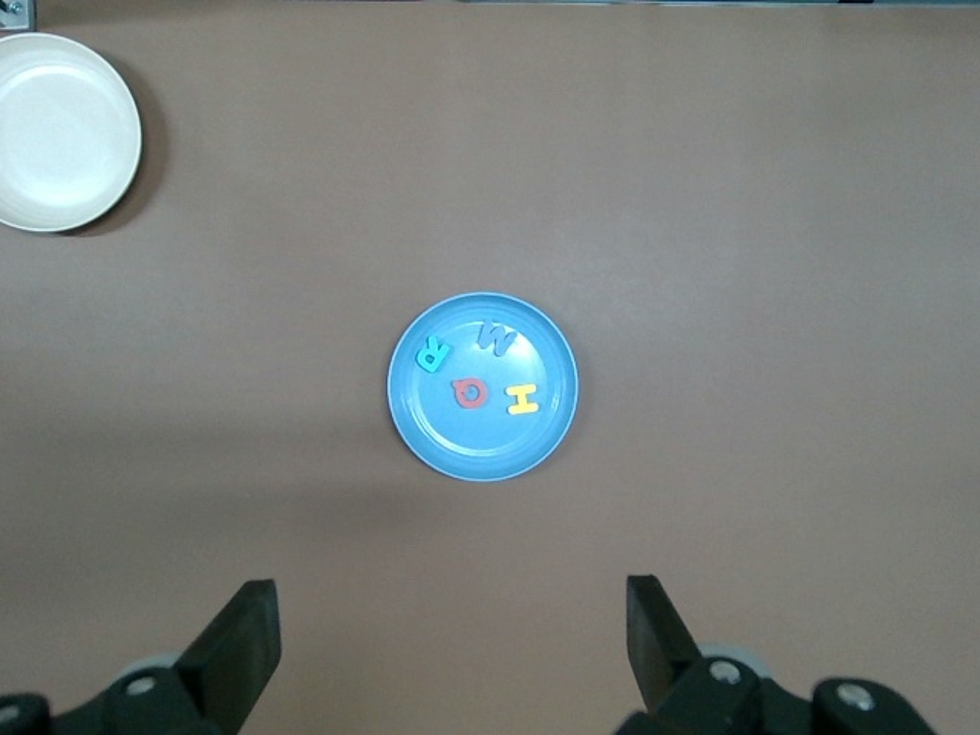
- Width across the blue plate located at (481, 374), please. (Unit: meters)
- 0.198 meters wide.
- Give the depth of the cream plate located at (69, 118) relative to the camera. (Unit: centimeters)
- Looks like 61.7 centimeters.
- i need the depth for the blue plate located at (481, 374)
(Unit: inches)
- Depth: 24.9 inches.
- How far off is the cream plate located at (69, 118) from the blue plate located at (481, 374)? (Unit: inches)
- approx 20.1 inches
